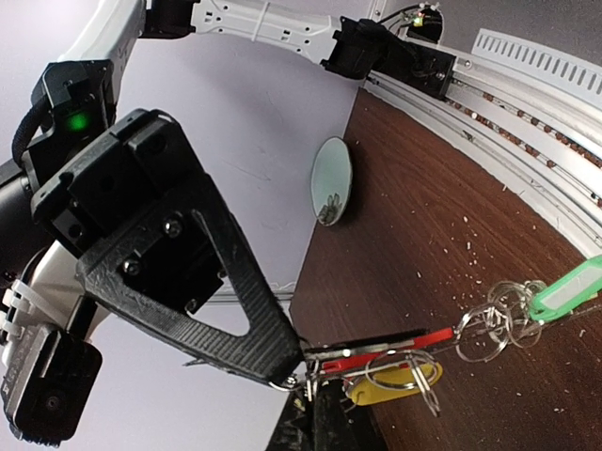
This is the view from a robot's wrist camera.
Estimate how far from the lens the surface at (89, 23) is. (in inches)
Around 8.6 in
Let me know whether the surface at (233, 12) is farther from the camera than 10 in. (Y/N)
Y
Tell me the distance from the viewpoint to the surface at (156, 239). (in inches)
Around 4.1 in
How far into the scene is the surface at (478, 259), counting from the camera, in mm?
Around 340 mm
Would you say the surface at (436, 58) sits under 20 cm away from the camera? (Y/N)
N
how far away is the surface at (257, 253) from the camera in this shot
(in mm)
Around 904 mm
